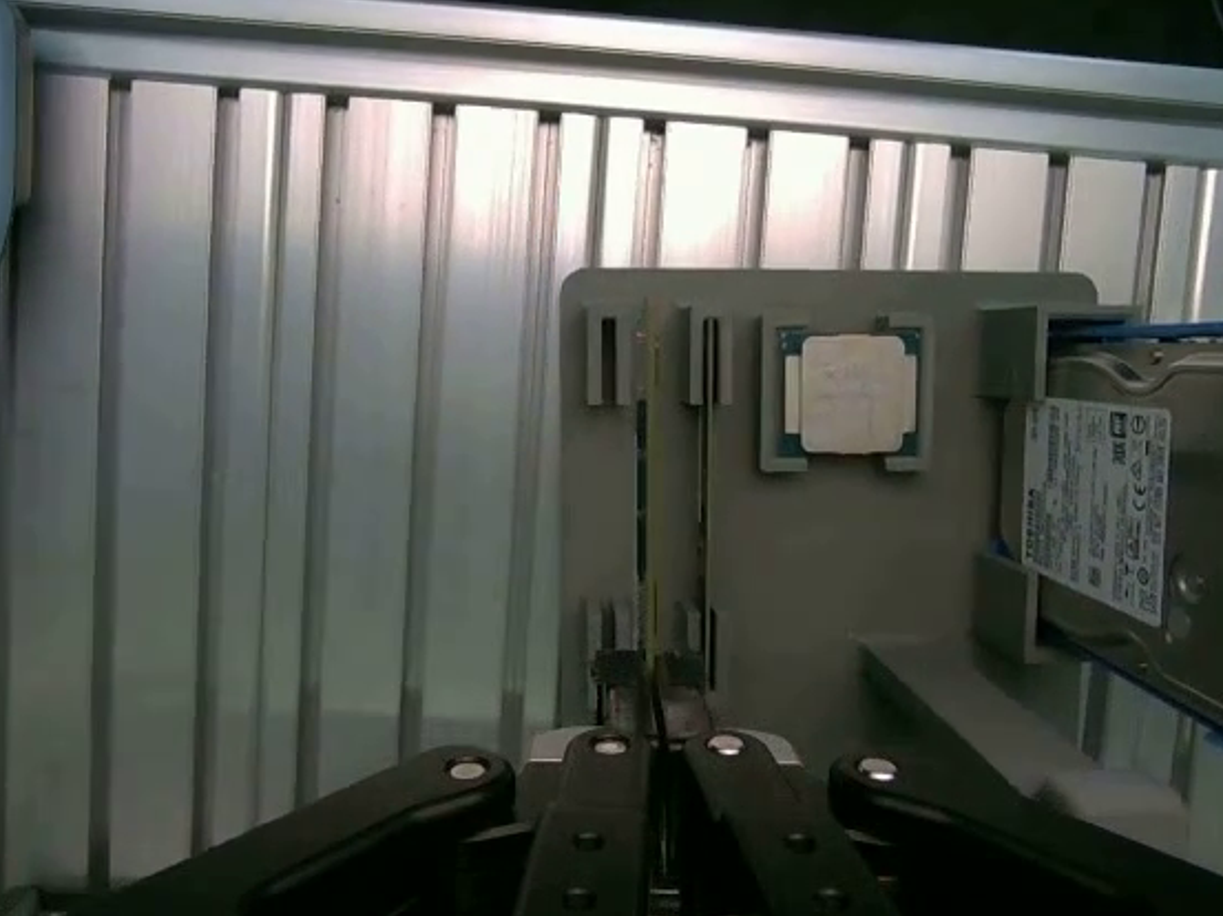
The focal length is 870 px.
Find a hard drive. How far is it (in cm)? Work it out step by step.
Position in the image: (1155, 474)
Edges: (1152, 344), (1152, 687)
Span in pixels = 687 - 344 = 343 px
Actual span ≈ 10.0 cm
Distance = focal length * actual span / span in pixels = 870 * 10.0 / 343 = 25.4 cm
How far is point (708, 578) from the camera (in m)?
0.317
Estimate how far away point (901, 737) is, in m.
0.340
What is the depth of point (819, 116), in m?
0.333
